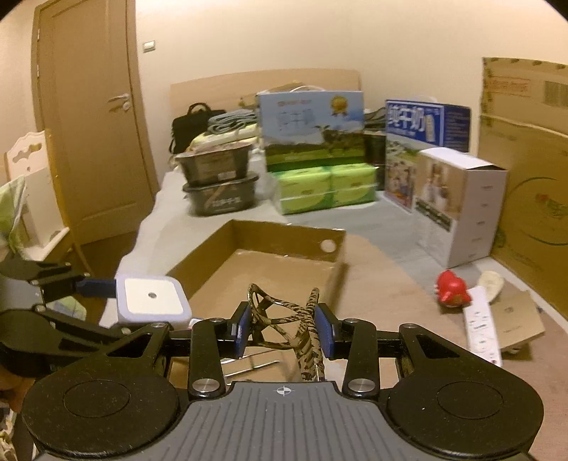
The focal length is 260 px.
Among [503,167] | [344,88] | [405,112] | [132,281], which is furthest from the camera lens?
[344,88]

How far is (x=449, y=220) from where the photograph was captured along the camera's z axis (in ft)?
1.230

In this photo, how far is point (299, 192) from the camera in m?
0.614

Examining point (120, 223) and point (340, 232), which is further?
point (120, 223)

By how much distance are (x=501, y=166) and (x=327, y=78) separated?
159.7 centimetres

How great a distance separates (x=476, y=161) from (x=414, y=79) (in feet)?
3.969

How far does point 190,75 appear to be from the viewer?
54.61 inches

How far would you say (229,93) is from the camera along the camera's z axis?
4.789 ft

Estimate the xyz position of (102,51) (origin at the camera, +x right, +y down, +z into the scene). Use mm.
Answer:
(-1213, -1309, 1105)

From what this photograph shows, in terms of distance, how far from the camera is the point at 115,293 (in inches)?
8.12

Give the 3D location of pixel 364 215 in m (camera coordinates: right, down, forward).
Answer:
(0.195, -0.073, 0.610)

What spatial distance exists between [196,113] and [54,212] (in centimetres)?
99.9

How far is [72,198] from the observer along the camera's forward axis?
4.996 ft

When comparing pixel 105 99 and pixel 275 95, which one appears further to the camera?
pixel 105 99

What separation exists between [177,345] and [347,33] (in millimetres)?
2144

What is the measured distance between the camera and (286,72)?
149.1cm

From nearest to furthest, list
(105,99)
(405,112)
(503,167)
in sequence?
(503,167)
(405,112)
(105,99)

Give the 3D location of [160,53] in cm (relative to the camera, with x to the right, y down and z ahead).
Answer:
(-79.7, -125.8, 126.2)

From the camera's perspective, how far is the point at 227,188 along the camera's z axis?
649 mm

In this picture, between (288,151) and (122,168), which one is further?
(122,168)

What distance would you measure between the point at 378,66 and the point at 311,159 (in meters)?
1.345

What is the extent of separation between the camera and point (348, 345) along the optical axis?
0.310 ft

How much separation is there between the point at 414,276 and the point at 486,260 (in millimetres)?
184
